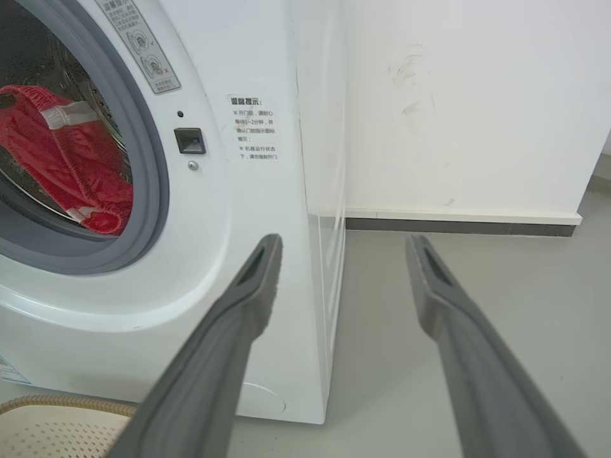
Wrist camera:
- closest to cam between the spot at pixel (380, 25) and the spot at pixel (159, 289)?
- the spot at pixel (159, 289)
- Camera-to-spot at pixel (216, 77) range?
- 224 millimeters
- Quick one: the spot at pixel (552, 124) or the spot at pixel (310, 177), which is farther out from the camera?
- the spot at pixel (552, 124)
